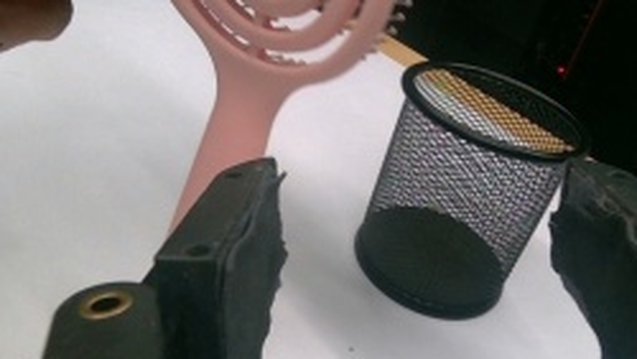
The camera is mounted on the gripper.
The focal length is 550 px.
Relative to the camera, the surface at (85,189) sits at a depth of 11.3 inches.
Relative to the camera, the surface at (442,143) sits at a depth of 8.9 inches.
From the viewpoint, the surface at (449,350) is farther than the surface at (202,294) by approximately 7.1 inches.
